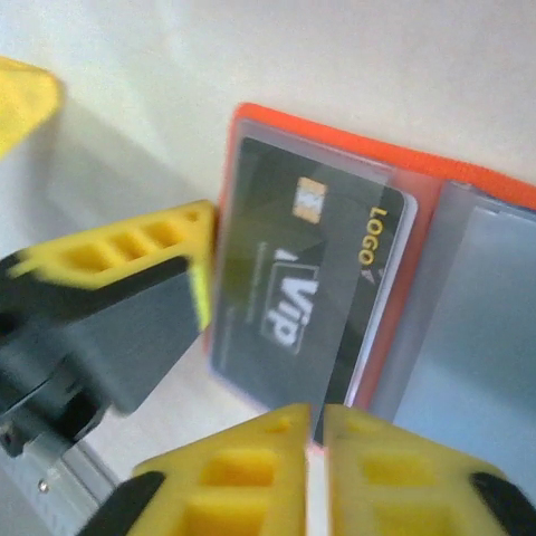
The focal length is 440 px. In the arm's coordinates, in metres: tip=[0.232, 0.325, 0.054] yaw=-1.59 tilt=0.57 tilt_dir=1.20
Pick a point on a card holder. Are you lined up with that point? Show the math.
Card holder: pixel (326, 140)
Where the gripper would land: (392, 350)
Error right in the picture ~ -0.023 m
Error up in the picture ~ 0.059 m
Picture right, in the arm's axes = (cos(yaw), sin(yaw)) = (cos(-1.59), sin(-1.59)) = (-0.019, -1.000)
Picture up, in the arm's axes = (-sin(yaw), cos(yaw)) = (1.000, -0.019)
Move = error right * picture right + error up * picture up = -0.023 * (-0.019, -1.000) + 0.059 * (1.000, -0.019) = (0.059, 0.022) m
New position = tip + move = (0.232, 0.325) + (0.059, 0.022) = (0.291, 0.347) m
Distance to move = sqrt(0.059**2 + 0.022**2) = 0.063 m
Lined up (within 0.02 m)? 0.063 >= 0.02, so no
